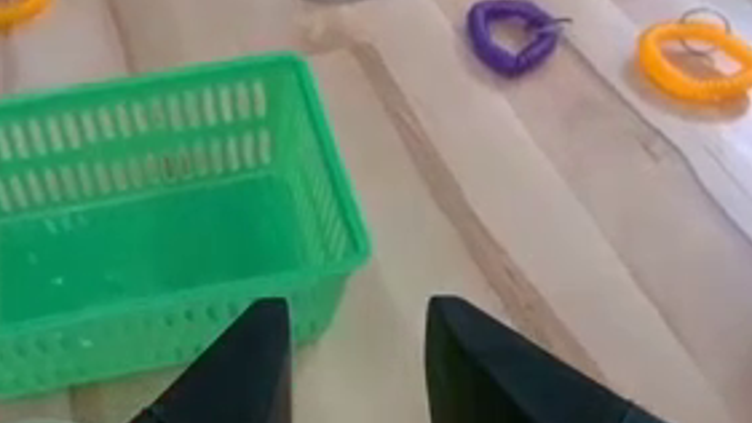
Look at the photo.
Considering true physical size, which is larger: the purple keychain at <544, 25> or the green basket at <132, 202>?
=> The green basket
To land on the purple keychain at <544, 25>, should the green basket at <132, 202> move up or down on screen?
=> Up
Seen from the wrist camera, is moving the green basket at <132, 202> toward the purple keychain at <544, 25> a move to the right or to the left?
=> Right
